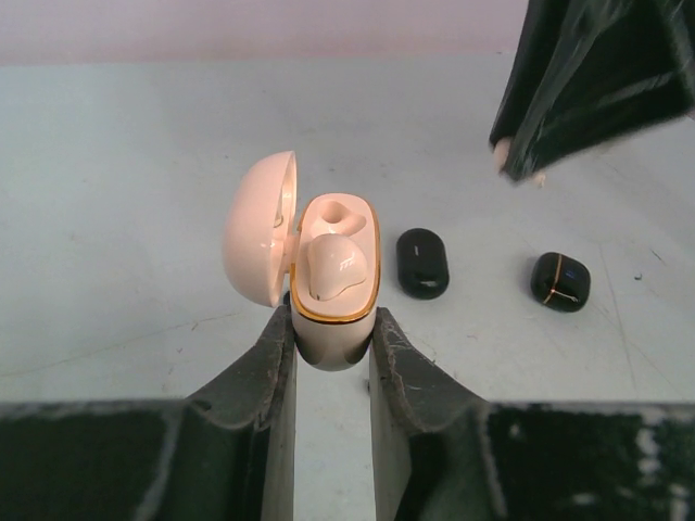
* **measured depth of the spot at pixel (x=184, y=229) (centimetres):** 36.9
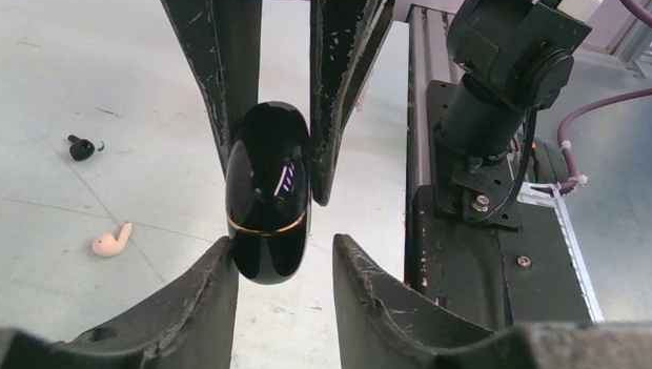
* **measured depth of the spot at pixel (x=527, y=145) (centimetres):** 37.1
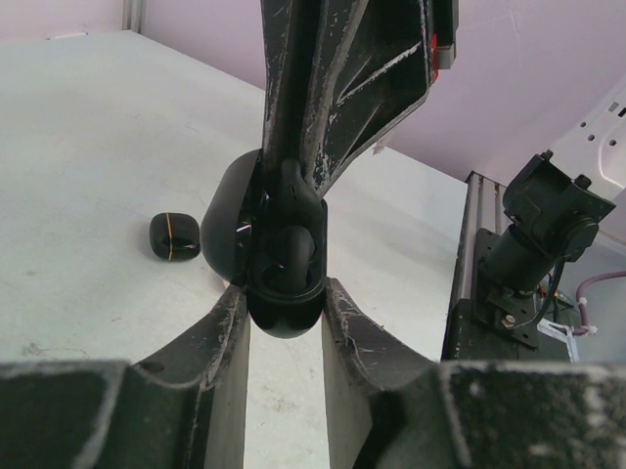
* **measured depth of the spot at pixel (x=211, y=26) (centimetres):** 79.5
